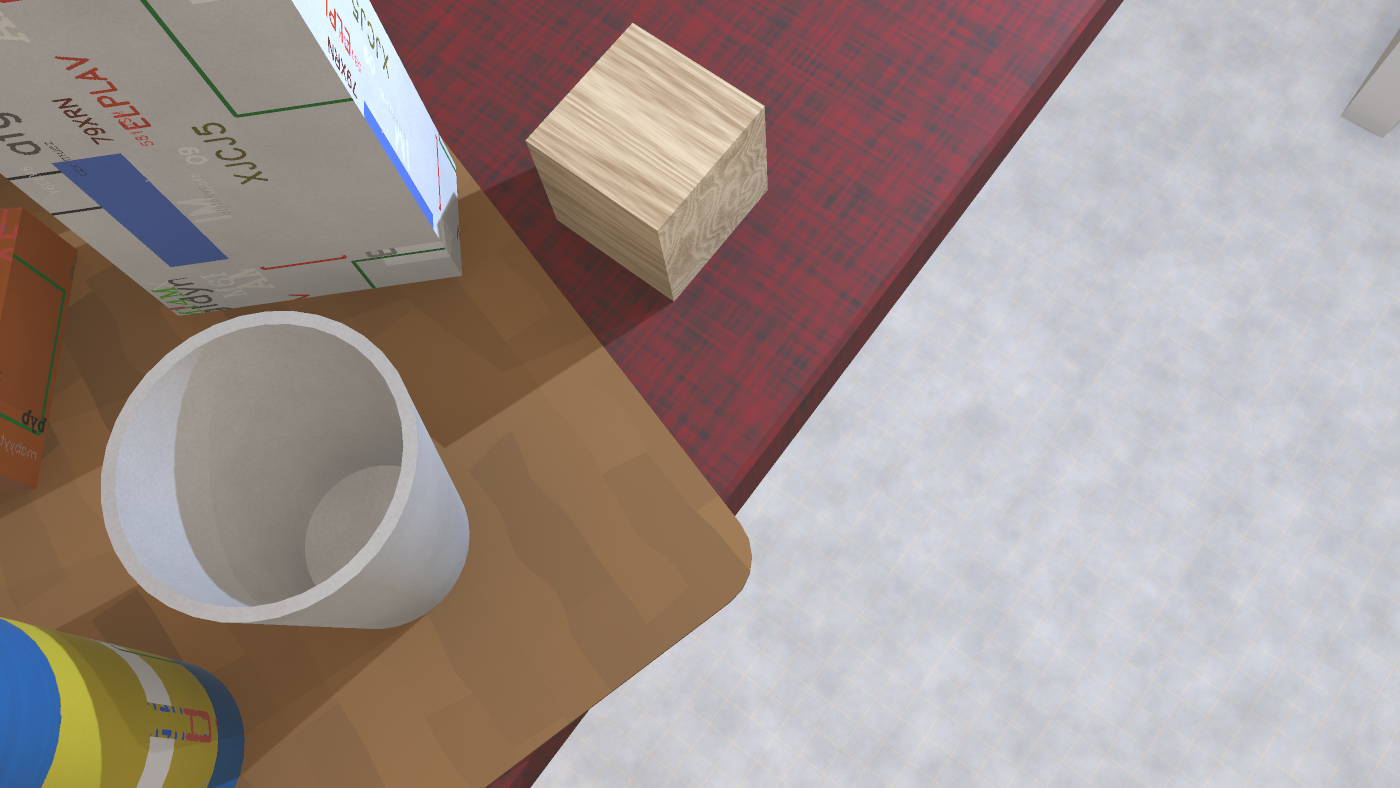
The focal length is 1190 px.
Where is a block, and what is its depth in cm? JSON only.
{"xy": [653, 160], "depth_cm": 29.8}
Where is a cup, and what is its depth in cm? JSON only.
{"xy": [282, 481], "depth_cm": 29.8}
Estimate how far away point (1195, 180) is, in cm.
130.5
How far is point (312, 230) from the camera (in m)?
0.30
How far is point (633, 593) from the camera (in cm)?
30.5
